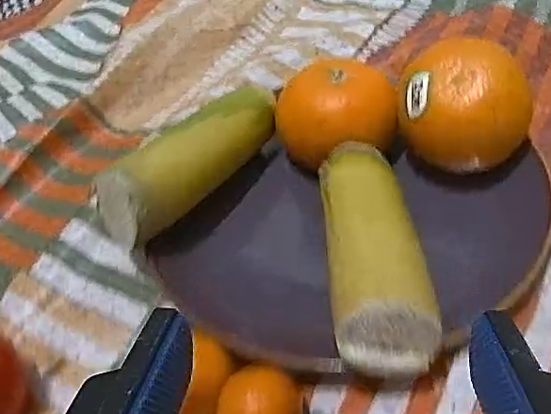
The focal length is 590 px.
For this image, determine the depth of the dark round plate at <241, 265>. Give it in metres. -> 0.262 m
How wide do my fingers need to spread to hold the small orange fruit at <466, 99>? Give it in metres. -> 0.064 m
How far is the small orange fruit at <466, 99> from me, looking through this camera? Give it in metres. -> 0.257 m
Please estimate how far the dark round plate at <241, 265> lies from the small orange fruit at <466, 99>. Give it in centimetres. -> 12.7 cm
